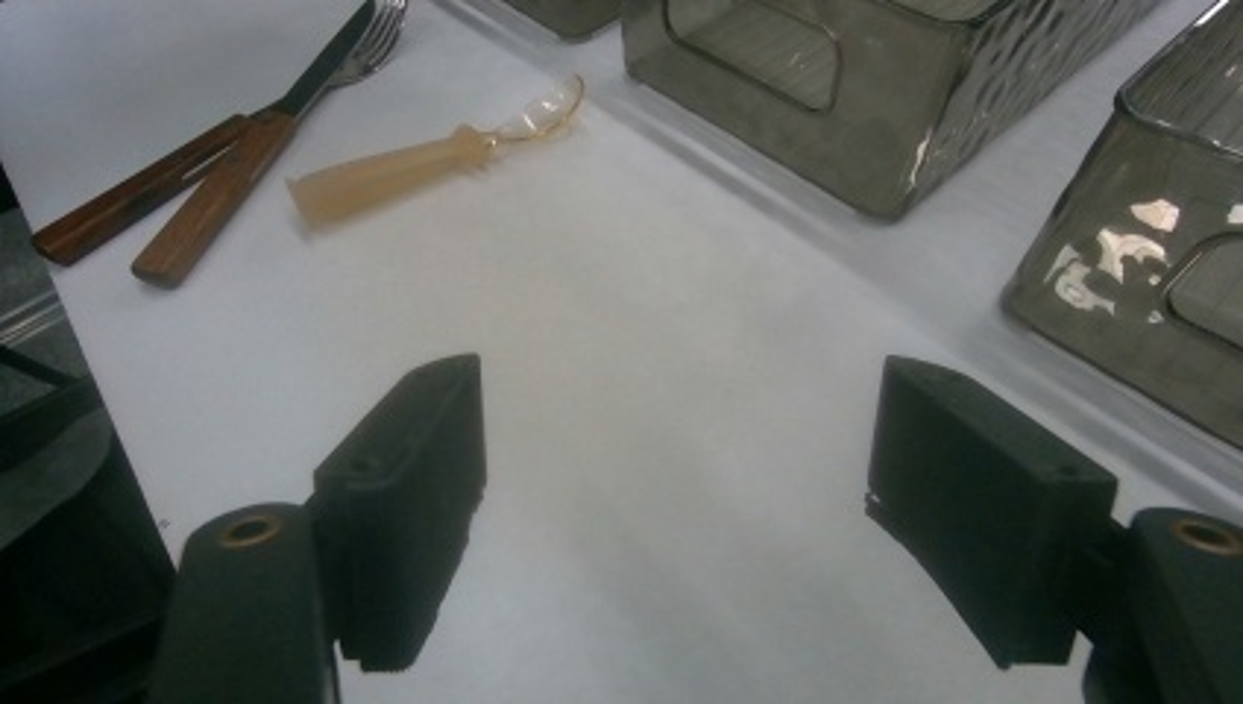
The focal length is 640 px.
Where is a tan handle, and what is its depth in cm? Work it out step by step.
Position in the image: (350, 186)
Edge pixels: (298, 205), (487, 142)
Size in the image = sqrt((487 - 298)^2 + (205 - 142)^2) = 199 px
Actual size: about 7.9 cm
Distance = focal length * actual size / size in the image = 640 * 7.9 / 199 = 25.4 cm
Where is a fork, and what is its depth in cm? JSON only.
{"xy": [101, 218], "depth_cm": 25.5}
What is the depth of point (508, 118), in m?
0.289
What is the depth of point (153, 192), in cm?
26.6
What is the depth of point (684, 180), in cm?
25.8
